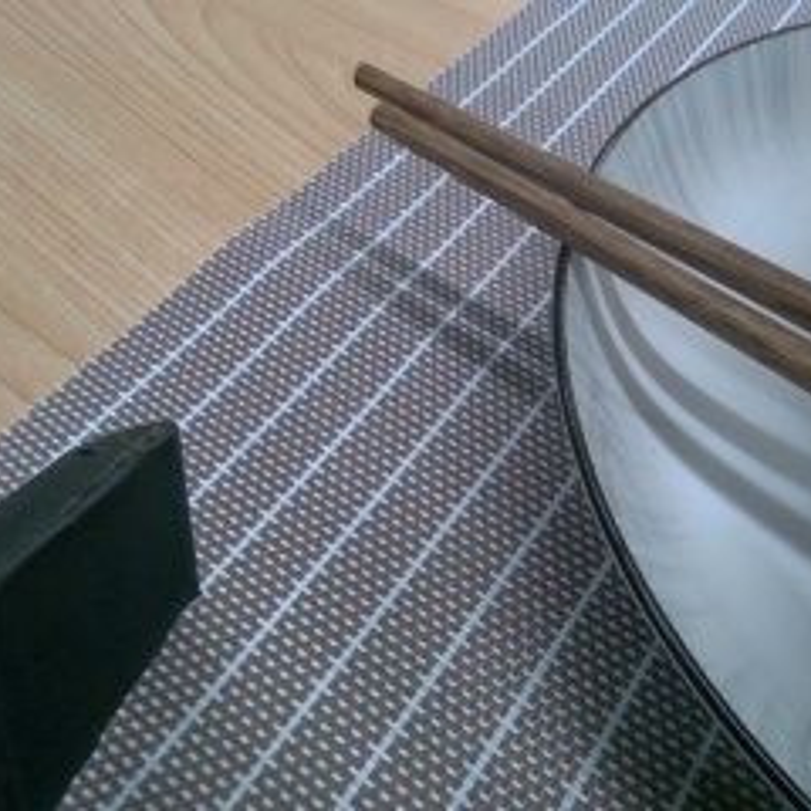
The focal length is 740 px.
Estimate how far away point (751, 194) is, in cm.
14.9
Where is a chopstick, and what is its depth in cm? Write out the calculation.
Pixel: (535, 184)
Edges: (745, 350), (784, 271)
Span in pixels = sqrt((784 - 745)^2 + (350 - 271)^2) = 88 px
Physical span ≈ 1.3 cm
Distance = focal length * physical span / span in pixels = 740 * 1.3 / 88 = 10.9 cm
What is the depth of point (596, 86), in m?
0.19
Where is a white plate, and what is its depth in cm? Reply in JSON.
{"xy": [751, 495], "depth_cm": 11.9}
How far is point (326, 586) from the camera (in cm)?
11.8
